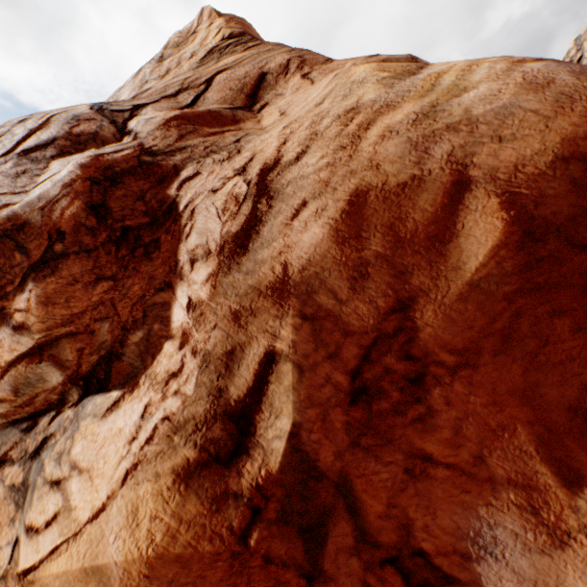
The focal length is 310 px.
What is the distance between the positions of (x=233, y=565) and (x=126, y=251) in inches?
231

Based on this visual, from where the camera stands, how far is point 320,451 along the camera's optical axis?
4.16 metres

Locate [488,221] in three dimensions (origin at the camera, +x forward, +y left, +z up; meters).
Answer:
(3.85, -2.42, 0.90)

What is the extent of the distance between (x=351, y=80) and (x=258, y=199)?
3.38 metres

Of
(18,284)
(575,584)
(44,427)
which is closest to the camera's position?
(575,584)

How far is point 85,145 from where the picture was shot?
8.47 meters

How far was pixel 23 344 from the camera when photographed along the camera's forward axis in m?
6.70

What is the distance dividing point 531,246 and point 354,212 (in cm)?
216

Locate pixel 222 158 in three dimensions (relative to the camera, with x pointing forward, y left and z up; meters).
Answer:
(6.79, 1.59, 3.01)

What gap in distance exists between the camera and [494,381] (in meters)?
3.88

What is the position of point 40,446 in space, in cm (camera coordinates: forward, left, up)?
(549, 455, -274)

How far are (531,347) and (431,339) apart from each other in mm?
1096

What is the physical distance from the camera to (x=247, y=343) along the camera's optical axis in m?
4.84

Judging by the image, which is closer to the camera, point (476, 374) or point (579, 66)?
point (476, 374)

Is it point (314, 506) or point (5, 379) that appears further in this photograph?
point (5, 379)

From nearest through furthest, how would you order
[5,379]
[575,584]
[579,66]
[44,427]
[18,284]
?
1. [575,584]
2. [579,66]
3. [44,427]
4. [5,379]
5. [18,284]

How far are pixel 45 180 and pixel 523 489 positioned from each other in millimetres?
10913

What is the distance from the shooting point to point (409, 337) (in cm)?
413

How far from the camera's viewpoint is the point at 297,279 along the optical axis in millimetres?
4589

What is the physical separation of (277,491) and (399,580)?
1733mm

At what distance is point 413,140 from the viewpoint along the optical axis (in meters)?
4.39

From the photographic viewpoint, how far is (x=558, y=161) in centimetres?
370

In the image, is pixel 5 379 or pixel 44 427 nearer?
pixel 44 427
